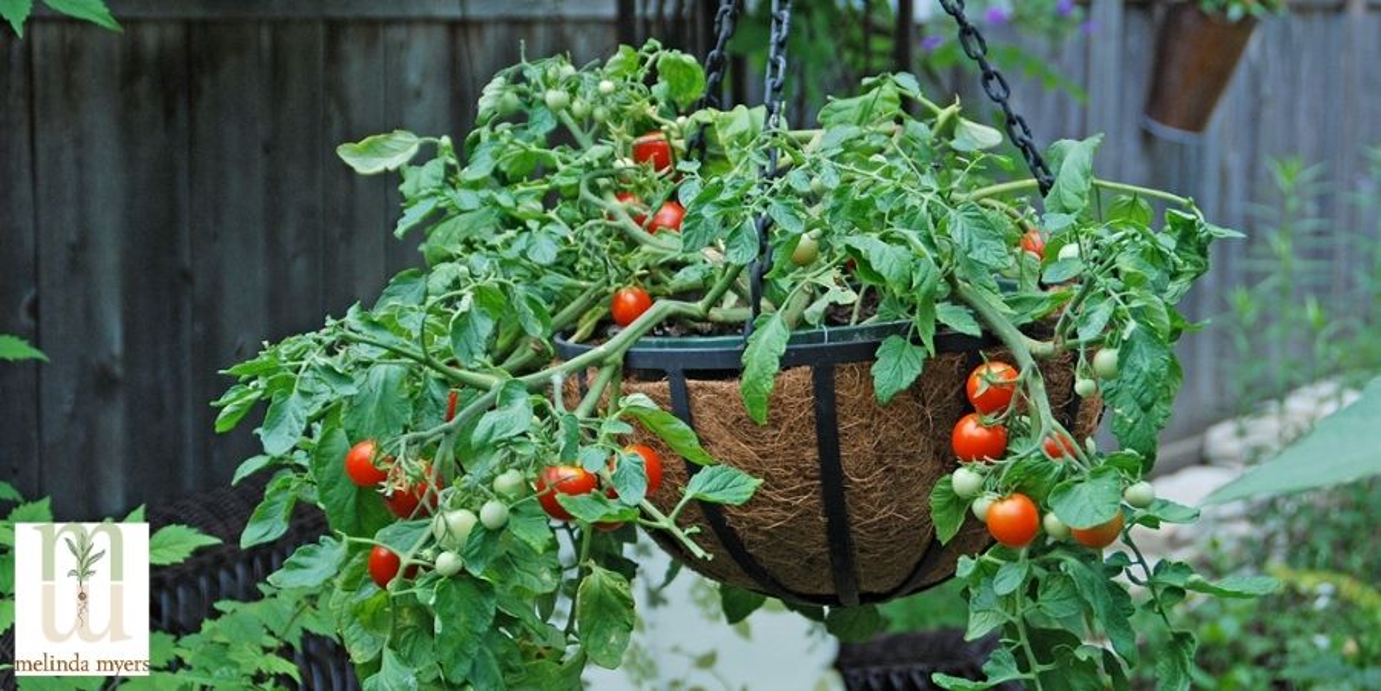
<question>How far does the hanging basket near (824, 458) lie from the point of view of this shot, in centimetres? A rough figure will do. Write numbers in words.</question>
<answer>one hundred fifty-two centimetres</answer>
<question>How far is the green tomato leaf near (763, 364) from the hanging basket near (824, 458), in centimetres? A rough figure will do. Write numbers in words.</question>
<answer>ten centimetres</answer>
<question>Work out how far the green tomato leaf near (763, 364) is from the camera's viewpoint. (in centimetres) A rough figure will do. Write numbers in words.</question>
<answer>one hundred forty-five centimetres</answer>
